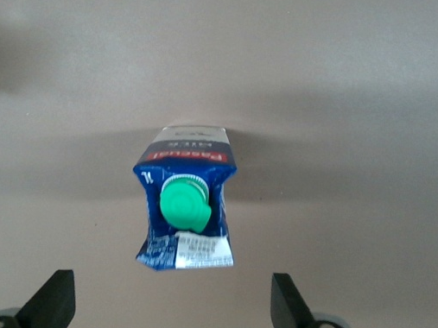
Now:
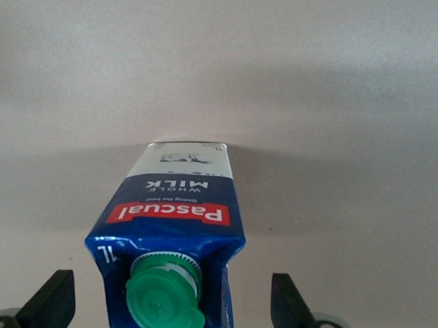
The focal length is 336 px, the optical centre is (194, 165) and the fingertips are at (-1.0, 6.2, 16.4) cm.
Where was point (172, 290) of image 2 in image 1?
[190, 195]
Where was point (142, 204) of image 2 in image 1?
[167, 151]
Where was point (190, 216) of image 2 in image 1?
[200, 156]
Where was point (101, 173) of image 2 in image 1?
[125, 151]
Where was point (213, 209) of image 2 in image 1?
[216, 154]
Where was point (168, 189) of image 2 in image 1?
[184, 146]
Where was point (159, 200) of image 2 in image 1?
[179, 150]
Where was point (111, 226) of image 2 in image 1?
[148, 162]
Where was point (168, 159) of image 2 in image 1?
[180, 133]
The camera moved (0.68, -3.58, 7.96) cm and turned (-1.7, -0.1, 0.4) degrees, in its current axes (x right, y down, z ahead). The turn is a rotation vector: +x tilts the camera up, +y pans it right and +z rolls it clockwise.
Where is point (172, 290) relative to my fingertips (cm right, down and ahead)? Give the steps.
Same point in image 1: (190, 195)
Lens distortion: small
Without the rotation = (190, 195) rotated by (1.7, 0.1, -0.4) degrees = (191, 185)
Shift in y = 185 − 290 = -105 px
Pixels from centre = 185 − 165 = 20 px
Depth = (focal length × move down − pixels from centre × move ahead) / shift = (336 × (-3.58) − 20 × 7.96) / (-105) = (-1202.88 − 159.2) / (-105) = -1362.08 / (-105) = 13.0 cm
Right of the camera = (x − centre x) × depth / focal length = (172 − 194) × 13.0 / 336 = -0.9 cm
Down from the camera = (y − centre y) × depth / focal length = (290 − 165) × 13.0 / 336 = 4.8 cm
From the fingertips = (right, down, depth) − fingertips = (-0.9, 4.8, 13.0) − (-1.0, 6.2, 16.4) = (0.1, -1.4, -3.4) cm
Between the fingers? maybe
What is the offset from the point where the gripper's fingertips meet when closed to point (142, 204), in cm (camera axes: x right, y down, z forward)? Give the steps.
Same point in image 1: (167, 151)
Lens distortion: small
Without the rotation = (167, 151) rotated by (1.7, 0.1, -0.4) degrees = (167, 141)
Shift in y = 141 − 204 = -63 px
Pixels from centre = 141 − 165 = -24 px
Depth = (focal length × move down − pixels from centre × move ahead) / shift = (336 × (-3.58) − (-24) × 7.96) / (-63) = (-1202.88 − (-191.04)) / (-63) = -1011.84 / (-63) = 16.1 cm
Right of the camera = (x − centre x) × depth / focal length = (142 − 194) × 16.1 / 336 = -2.5 cm
Down from the camera = (y − centre y) × depth / focal length = (204 − 165) × 16.1 / 336 = 1.9 cm
From the fingertips = (right, down, depth) − fingertips = (-2.5, 1.9, 16.1) − (-1.0, 6.2, 16.4) = (-1.5, -4.3, -0.3) cm
Between the fingers? no
